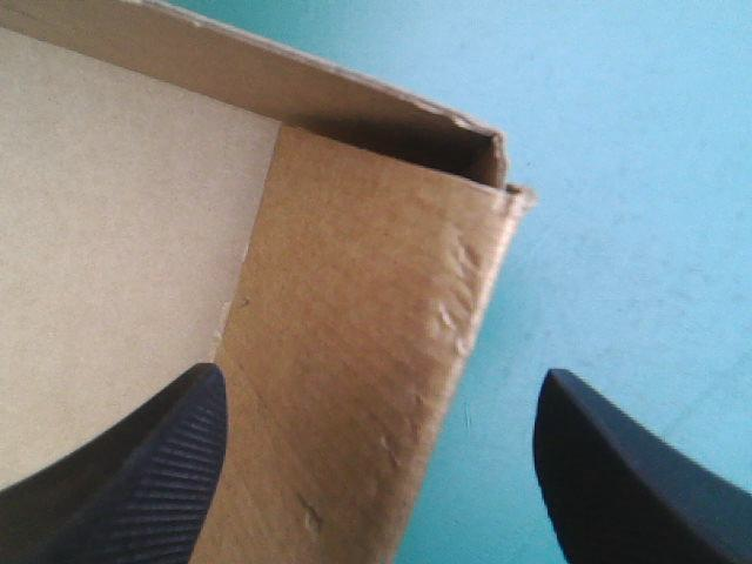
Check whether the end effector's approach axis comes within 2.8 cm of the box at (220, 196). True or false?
False
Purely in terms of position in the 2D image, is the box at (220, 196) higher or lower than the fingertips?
Higher
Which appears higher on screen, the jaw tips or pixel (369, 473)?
The jaw tips
